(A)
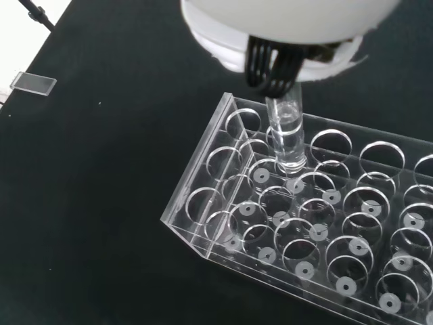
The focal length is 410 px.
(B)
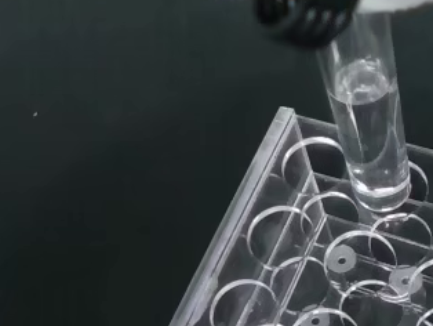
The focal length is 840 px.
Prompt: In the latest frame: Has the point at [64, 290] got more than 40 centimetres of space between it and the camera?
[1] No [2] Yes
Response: 1

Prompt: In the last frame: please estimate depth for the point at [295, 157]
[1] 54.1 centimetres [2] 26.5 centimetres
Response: 2

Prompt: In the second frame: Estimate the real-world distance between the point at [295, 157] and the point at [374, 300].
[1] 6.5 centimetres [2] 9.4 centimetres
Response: 1

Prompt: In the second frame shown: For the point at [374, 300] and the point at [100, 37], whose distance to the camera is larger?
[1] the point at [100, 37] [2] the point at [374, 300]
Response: 1

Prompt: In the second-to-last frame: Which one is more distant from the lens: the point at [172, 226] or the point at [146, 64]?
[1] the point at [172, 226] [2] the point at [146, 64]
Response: 2

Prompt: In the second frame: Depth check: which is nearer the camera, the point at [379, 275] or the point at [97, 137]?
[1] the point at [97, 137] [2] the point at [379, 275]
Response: 2

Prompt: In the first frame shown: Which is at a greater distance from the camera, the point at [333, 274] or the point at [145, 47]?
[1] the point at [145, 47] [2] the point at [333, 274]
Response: 1

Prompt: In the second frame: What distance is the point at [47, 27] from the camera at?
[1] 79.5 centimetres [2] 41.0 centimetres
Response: 2

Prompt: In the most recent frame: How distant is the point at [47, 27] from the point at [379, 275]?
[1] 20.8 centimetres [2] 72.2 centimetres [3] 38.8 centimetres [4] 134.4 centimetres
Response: 1

